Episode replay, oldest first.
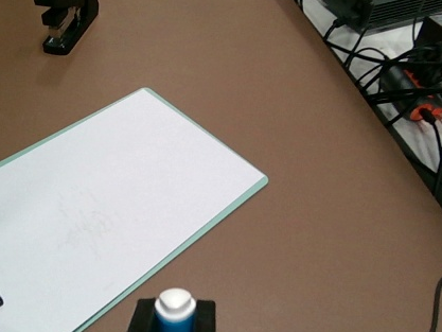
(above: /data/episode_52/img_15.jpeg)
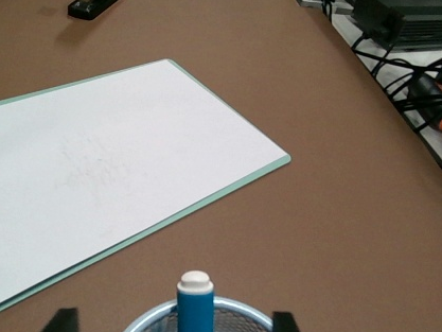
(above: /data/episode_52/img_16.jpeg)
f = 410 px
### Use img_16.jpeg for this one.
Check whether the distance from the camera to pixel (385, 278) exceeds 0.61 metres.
No

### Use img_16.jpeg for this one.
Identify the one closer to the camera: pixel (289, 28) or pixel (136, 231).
Pixel (136, 231)

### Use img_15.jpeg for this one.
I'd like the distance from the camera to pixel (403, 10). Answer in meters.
0.699 metres

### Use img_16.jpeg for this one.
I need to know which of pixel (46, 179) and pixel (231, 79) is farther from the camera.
Pixel (231, 79)

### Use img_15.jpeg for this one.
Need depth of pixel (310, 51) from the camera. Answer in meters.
0.644 metres

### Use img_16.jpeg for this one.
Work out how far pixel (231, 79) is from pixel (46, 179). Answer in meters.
0.268 metres

